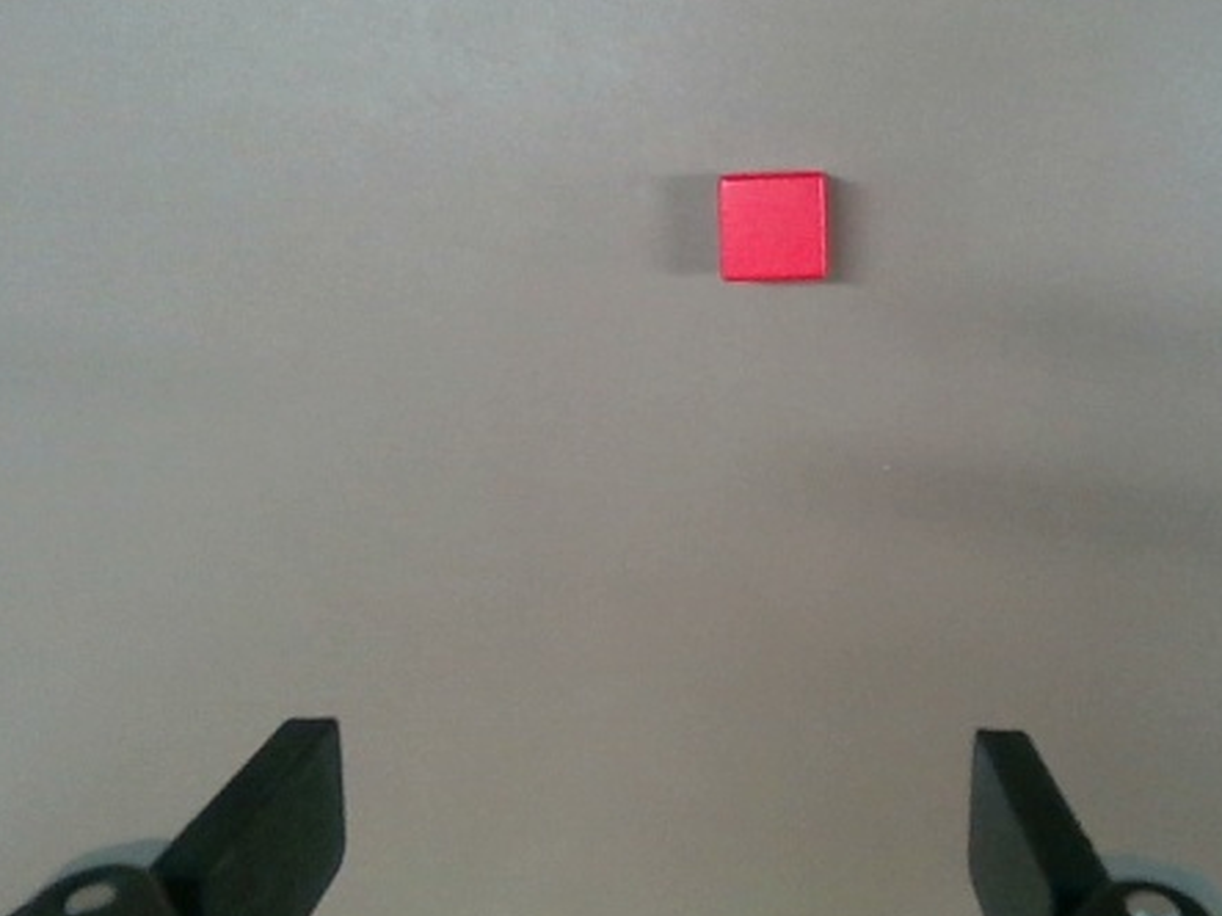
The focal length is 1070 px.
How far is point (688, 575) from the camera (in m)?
0.595
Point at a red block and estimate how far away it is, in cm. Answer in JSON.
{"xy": [768, 211], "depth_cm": 50.1}
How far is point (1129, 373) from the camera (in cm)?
55.7
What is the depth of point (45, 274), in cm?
57.6
